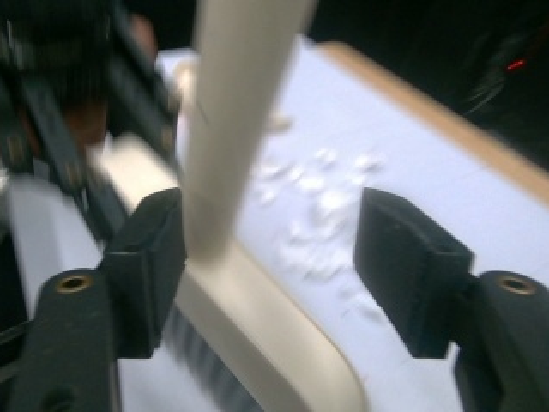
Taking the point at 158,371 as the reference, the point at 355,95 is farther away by 0.313 metres.
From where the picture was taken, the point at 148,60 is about 0.172 metres away.
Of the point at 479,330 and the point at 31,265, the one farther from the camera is the point at 31,265.
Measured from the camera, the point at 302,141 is 0.442 metres away.
